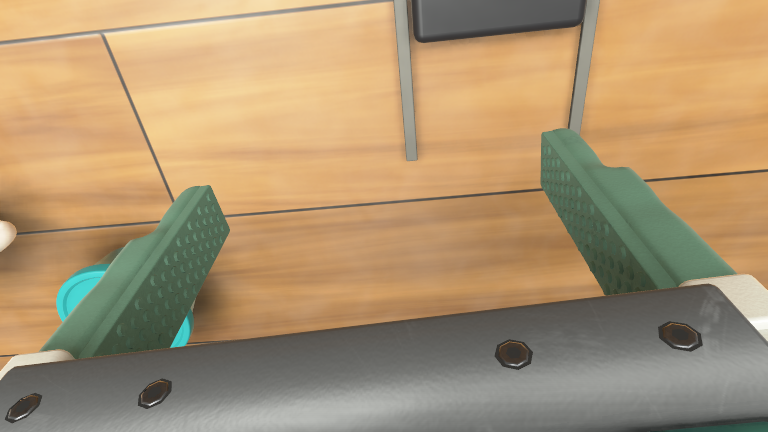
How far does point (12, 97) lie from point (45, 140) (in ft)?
0.105

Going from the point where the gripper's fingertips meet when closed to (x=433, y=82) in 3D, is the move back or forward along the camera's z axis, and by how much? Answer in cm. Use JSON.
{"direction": "forward", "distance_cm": 13.6}

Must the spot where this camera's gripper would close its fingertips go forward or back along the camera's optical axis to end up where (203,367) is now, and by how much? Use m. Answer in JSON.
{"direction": "back", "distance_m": 0.087}

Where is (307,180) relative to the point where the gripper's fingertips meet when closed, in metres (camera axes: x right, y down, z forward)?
(-0.054, -0.015, 0.177)

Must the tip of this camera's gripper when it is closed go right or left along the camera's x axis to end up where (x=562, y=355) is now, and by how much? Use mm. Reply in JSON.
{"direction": "right", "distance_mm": 26}

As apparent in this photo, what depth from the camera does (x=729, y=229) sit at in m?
0.352

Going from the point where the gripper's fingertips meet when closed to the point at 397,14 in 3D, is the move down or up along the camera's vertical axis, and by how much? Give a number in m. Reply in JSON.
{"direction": "up", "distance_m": 0.109}

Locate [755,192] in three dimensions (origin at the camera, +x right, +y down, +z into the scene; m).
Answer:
(0.279, -0.018, 0.333)

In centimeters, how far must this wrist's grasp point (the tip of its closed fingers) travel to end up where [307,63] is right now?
16.3

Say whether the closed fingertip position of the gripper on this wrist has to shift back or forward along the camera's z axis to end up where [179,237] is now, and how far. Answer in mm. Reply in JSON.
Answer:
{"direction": "back", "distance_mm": 24}

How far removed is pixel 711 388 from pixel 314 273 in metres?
0.344

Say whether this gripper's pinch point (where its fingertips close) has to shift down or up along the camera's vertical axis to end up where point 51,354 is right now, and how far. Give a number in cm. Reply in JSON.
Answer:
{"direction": "down", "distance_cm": 3.8}

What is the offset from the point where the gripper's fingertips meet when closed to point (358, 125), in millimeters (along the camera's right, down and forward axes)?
(-14, -51, 153)

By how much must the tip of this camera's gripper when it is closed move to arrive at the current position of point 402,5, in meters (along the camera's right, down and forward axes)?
(0.014, -0.113, 0.108)

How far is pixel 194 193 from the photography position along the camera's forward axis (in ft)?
0.484

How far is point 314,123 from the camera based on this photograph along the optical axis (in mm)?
305

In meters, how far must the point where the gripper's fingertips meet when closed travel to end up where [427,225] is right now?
0.203

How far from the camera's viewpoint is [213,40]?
275 millimetres

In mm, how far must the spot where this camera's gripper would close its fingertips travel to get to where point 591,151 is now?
68

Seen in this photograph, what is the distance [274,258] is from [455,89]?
198 millimetres
